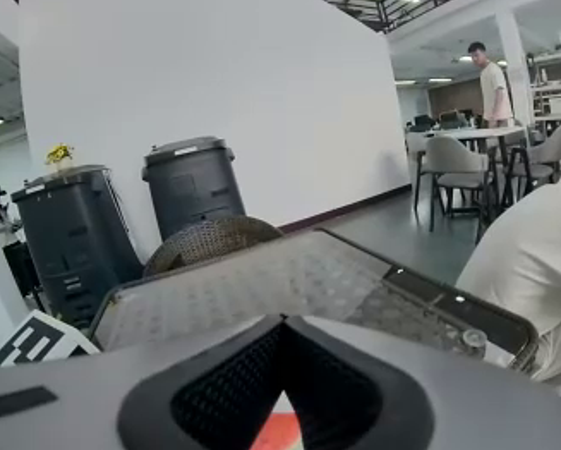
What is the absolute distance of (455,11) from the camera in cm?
251.7

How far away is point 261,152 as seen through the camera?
213.9cm

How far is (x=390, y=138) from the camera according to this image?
2696 millimetres

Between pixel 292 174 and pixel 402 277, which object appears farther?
pixel 292 174

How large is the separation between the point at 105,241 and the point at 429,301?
153.5 cm

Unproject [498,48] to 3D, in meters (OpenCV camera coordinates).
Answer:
(4.425, -3.377, 3.477)

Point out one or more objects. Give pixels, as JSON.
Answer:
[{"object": "watermelon", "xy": [273, 443]}]

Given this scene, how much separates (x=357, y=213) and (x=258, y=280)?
7.336 ft

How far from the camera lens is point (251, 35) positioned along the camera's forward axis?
1863 millimetres

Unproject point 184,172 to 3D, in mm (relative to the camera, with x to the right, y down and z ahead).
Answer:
(-540, -283, 1375)

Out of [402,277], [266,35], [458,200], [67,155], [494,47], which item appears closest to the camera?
[402,277]

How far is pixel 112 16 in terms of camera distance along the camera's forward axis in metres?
1.417

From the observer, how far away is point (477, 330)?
0.933 feet

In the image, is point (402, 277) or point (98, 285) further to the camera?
point (98, 285)

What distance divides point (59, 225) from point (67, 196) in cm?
16.5

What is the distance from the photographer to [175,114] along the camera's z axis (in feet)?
5.920

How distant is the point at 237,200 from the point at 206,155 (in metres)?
0.340

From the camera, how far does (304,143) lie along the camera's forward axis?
7.491 ft
